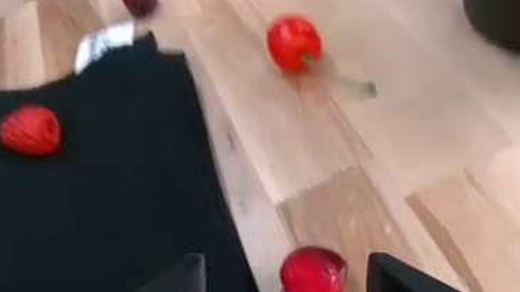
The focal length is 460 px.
is the gripper's straight-ahead path within 0.4 in of the cherry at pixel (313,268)?
Answer: No.
The black cloth at pixel (30,237) stays put; if you carried the cherry there, would you move it right or left across the image?
Answer: Left.
In the camera view, which way is the red berry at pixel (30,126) from the cherry: left or right?
Answer: Left.
Will moving the gripper forward by 8 in undershoot the red berry at the fingertips?
Answer: No.
Toward the cherry: does the red berry go closer to the camera or farther from the camera?
Answer: Closer.
